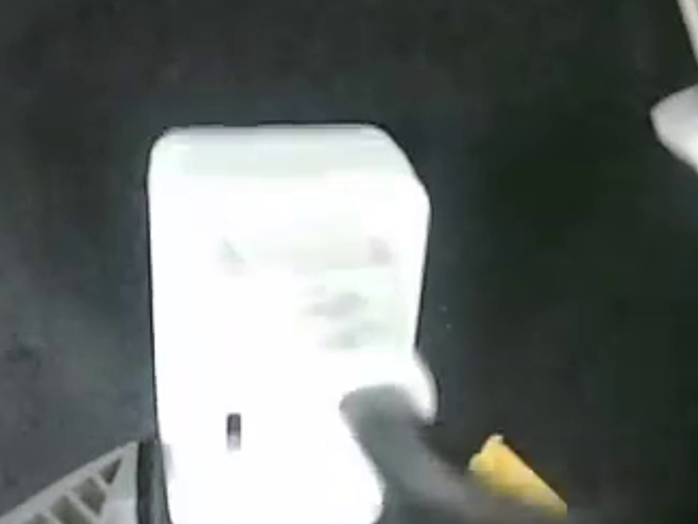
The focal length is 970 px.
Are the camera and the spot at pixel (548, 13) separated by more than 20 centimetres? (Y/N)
N
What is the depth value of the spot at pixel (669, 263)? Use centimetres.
about 13.5 centimetres
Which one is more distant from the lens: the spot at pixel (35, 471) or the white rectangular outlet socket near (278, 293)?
the spot at pixel (35, 471)
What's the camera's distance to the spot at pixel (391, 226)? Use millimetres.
about 106 millimetres
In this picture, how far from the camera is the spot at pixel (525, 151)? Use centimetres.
about 12.4 centimetres
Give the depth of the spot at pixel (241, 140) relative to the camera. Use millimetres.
about 109 millimetres
